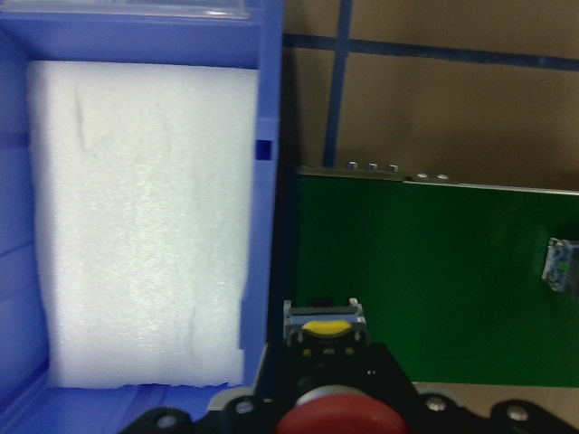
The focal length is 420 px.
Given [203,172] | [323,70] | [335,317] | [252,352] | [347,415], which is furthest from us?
[323,70]

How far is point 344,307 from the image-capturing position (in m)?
0.170

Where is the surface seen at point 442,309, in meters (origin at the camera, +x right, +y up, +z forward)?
(0.108, -0.065, 0.301)

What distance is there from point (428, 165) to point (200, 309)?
0.224 meters

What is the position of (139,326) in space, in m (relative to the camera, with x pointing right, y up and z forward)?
(-0.121, -0.086, 0.335)

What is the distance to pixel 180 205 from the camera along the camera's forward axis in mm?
319

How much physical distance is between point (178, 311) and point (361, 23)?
272 mm

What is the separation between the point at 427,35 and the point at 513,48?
73mm

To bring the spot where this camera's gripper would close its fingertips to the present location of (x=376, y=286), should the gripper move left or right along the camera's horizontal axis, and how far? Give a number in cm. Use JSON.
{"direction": "right", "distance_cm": 4.7}

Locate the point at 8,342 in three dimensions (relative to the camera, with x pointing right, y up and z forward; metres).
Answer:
(-0.202, -0.088, 0.298)

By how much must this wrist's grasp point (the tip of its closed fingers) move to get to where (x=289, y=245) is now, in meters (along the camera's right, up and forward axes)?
(-0.014, 0.039, 0.130)

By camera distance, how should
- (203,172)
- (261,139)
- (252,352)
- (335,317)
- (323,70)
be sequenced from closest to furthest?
(335,317)
(261,139)
(252,352)
(203,172)
(323,70)

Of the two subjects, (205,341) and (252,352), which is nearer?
(252,352)

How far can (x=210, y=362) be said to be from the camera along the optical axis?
0.344 meters

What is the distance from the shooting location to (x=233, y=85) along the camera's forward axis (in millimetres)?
308

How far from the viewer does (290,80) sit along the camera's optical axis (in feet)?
1.115

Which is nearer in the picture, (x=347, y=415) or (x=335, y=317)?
(x=347, y=415)

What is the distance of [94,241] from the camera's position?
0.321 metres

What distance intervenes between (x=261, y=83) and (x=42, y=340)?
27.3 cm

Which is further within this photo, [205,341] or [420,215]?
[205,341]

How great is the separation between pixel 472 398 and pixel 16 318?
0.385 metres

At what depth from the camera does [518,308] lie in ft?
0.993

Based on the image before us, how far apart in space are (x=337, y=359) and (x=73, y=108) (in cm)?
27.4

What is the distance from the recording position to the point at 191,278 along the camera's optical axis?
33.0 centimetres

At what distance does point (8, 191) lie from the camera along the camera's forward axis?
293 millimetres

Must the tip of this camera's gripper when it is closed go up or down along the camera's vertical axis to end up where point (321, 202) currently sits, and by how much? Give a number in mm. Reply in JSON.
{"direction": "up", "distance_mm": 68}

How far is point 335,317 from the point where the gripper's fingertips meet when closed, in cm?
2.0
